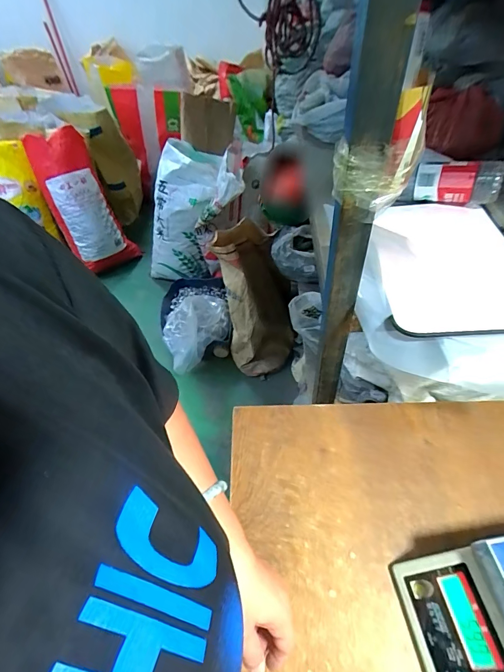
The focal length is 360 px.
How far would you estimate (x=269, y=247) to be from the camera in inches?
47.06

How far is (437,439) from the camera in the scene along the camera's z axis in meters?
0.527

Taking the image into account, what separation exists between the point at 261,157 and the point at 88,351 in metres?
1.318

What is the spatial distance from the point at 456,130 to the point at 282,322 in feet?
2.701

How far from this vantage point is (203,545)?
0.175 meters

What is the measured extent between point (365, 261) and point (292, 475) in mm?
305

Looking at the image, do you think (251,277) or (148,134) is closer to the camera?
(251,277)

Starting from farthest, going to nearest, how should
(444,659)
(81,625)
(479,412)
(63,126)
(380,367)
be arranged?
(63,126)
(380,367)
(479,412)
(444,659)
(81,625)

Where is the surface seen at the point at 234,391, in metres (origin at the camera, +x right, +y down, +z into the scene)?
(-0.072, 0.224, 1.447)

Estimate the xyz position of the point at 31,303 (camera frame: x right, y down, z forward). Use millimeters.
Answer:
(-98, -14, 159)

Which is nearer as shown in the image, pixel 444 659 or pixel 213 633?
pixel 213 633

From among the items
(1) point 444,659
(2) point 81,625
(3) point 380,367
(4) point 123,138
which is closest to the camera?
(2) point 81,625

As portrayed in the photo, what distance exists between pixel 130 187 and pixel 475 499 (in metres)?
2.056

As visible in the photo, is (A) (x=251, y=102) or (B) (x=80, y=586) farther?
(A) (x=251, y=102)

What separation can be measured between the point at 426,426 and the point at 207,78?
2373 millimetres

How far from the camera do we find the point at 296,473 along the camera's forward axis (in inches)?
19.89

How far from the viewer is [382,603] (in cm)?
40.9

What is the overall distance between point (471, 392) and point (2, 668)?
2.259ft

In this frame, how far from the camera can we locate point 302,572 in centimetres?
43.4

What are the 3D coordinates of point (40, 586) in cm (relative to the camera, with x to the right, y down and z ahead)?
(-7.3, 8.6, 12.3)

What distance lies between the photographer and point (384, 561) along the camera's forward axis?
43.4cm

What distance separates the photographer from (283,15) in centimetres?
80.3

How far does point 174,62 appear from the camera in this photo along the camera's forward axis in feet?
6.159
